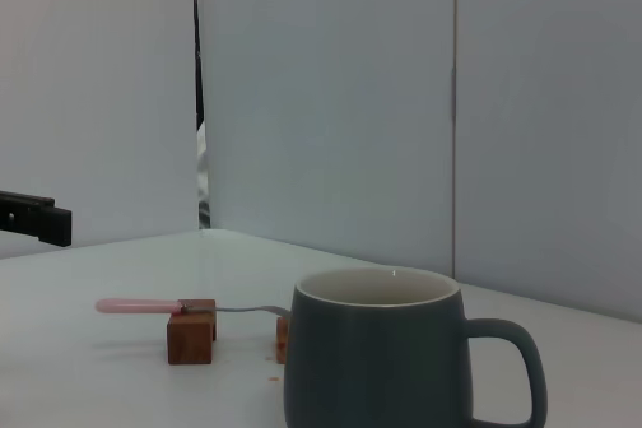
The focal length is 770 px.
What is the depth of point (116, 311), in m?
0.560
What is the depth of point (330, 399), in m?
0.356
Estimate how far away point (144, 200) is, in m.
1.009
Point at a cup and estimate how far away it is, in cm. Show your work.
Position in the image: (377, 362)
Edges: (285, 376), (543, 376)
Apparent size = 543 - 285 = 258 px
Real size ≈ 11.9 cm
Depth = focal length × real size / apparent size = 770 × 11.9 / 258 = 35.5 cm
